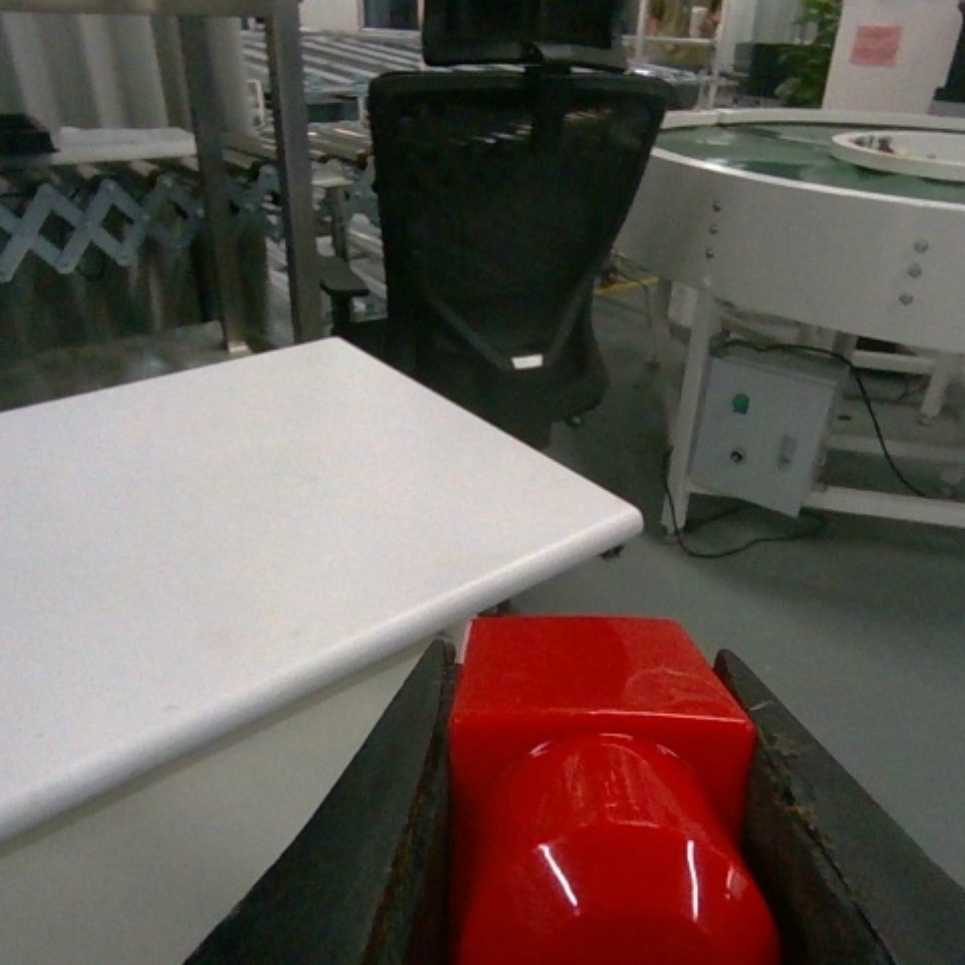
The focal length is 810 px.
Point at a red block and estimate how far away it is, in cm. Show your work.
Position in the image: (602, 793)
Edge pixels: (453, 790), (744, 790)
Size in the image = 744 − 453 = 291 px
True size ≈ 2.8 cm
Depth = focal length × true size ÷ size in the image = 810 × 2.8 ÷ 291 = 7.8 cm
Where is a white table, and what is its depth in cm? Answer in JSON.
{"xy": [147, 541], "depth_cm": 58.7}
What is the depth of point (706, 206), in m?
1.580
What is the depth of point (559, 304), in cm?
146.7
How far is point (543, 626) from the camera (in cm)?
10.4
